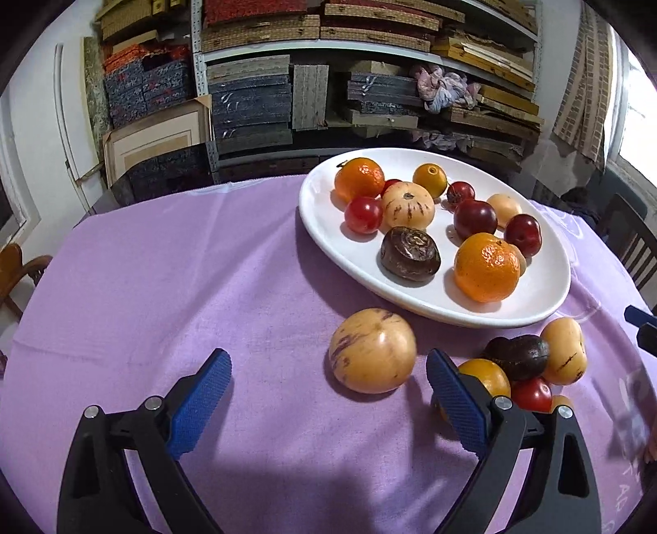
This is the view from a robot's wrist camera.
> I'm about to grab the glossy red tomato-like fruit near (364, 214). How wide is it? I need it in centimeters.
Probably around 3.0 centimeters.
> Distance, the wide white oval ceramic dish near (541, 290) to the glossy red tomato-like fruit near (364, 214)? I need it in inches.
Somewhere around 6.3 inches.
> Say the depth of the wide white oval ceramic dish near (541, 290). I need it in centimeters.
Maybe 15.0 centimeters.
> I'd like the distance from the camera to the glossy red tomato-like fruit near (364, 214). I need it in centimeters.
Roughly 18.5 centimeters from the viewpoint.
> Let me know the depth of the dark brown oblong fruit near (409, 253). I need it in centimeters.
Its depth is about 15.6 centimeters.
